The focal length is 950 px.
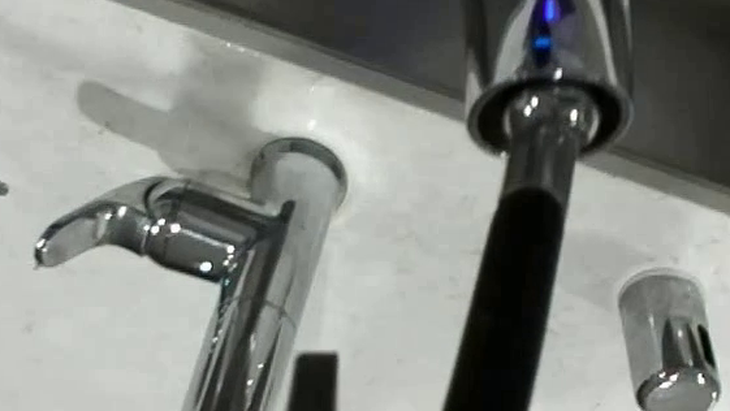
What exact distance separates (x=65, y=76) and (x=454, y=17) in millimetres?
206

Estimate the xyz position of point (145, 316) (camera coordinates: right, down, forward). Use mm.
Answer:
(-135, 69, 583)

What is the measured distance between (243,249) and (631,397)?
272mm

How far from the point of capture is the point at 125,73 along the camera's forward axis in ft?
1.58

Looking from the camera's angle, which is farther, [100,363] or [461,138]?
[100,363]

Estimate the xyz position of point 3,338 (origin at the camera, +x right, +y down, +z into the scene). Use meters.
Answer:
(-0.235, 0.087, 0.615)

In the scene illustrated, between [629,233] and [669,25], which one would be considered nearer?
[629,233]

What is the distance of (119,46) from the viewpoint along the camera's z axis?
471 mm

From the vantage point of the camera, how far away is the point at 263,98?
1.571 feet

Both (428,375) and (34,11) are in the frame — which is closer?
(34,11)

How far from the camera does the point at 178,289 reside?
0.57 meters

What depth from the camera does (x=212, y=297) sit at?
0.57 m

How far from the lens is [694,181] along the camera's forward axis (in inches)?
19.11

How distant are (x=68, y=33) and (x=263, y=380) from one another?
0.20m

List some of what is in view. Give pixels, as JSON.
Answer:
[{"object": "black hose", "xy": [492, 336]}]

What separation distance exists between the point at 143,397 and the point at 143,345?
51 mm

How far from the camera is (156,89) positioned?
48.4 cm

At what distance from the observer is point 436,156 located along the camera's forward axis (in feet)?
1.59
